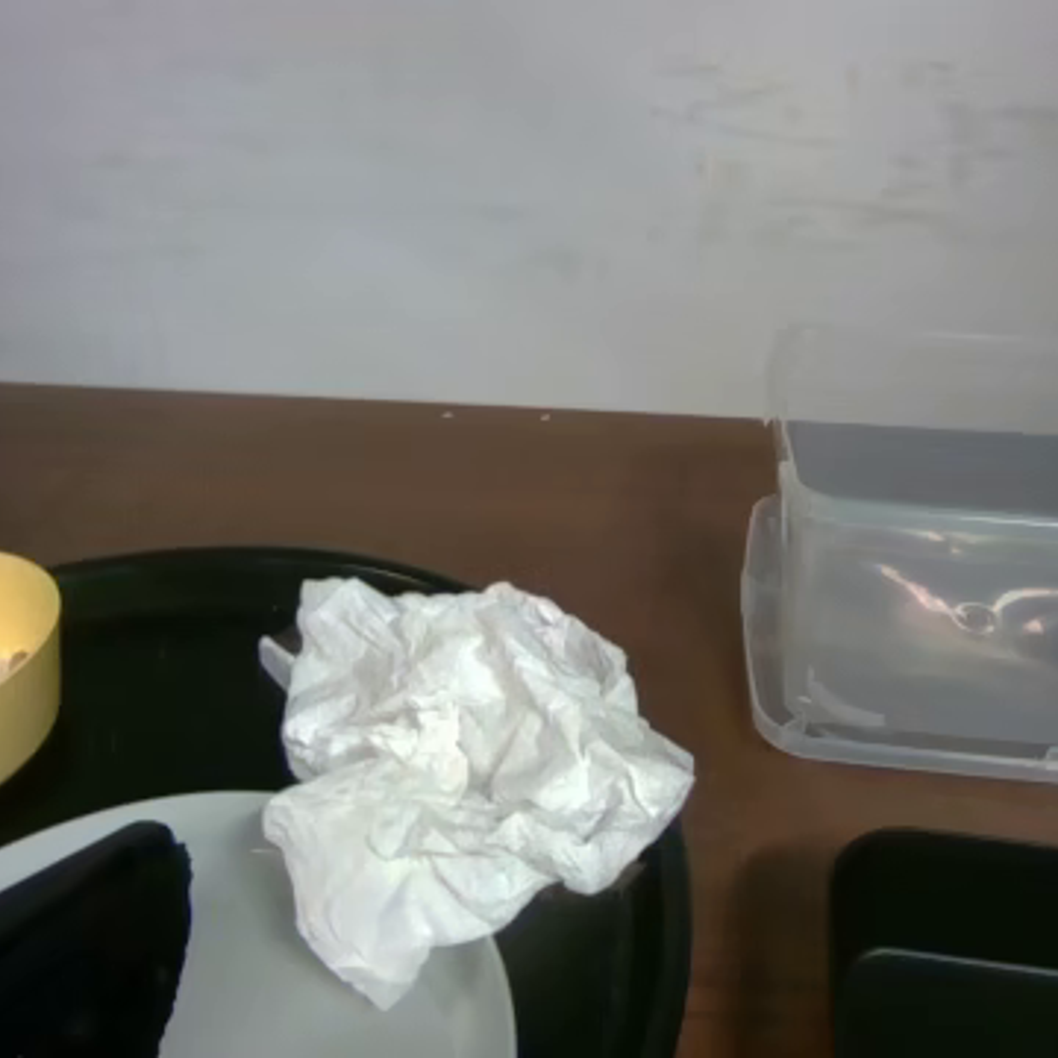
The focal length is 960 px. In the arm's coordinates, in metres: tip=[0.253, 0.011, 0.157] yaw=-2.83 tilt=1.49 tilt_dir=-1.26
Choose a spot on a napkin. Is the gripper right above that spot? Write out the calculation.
Napkin: pixel (492, 789)
Where the gripper would land: below the image
Gap right in the image ≈ -0.039 m
Gap up in the image ≈ 0.134 m
Image right, in the arm's axes = (cos(yaw), sin(yaw)) = (cos(-2.83), sin(-2.83)) = (-0.952, -0.307)
Image up, in the arm's axes = (-sin(yaw), cos(yaw)) = (0.307, -0.952)
Move = gap right × image right + gap up × image up = -0.039 × (-0.952, -0.307) + 0.134 × (0.307, -0.952) = (0.078, -0.116) m
Target = tip + move = (0.253, 0.011) + (0.078, -0.116) = (0.331, -0.105) m
Length of the move = √(0.078² + (-0.116)²) = 0.140 m
Lined up (within 0.02 m)? 0.140 ≥ 0.02, so no
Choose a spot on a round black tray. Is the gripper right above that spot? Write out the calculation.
Round black tray: pixel (166, 730)
Where the gripper would land: below the image
Gap right in the image ≈ -0.170 m
Gap up in the image ≈ 0.200 m
Image right, in the arm's axes = (cos(yaw), sin(yaw)) = (cos(-2.83), sin(-2.83)) = (-0.952, -0.307)
Image up, in the arm's axes = (-sin(yaw), cos(yaw)) = (0.307, -0.952)
Move = gap right × image right + gap up × image up = -0.170 × (-0.952, -0.307) + 0.200 × (0.307, -0.952) = (0.223, -0.138) m
Target = tip + move = (0.253, 0.011) + (0.223, -0.138) = (0.476, -0.127) m
Length of the move = √(0.223² + (-0.138)²) = 0.262 m
Lined up (within 0.02 m)? 0.262 ≥ 0.02, so no
